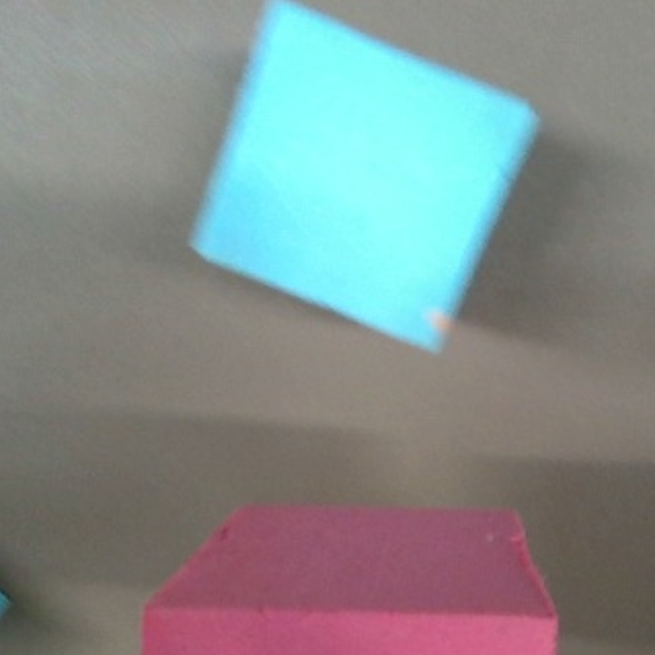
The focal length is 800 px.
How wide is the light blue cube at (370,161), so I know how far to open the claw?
~0.063 metres
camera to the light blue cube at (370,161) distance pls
~0.178 metres
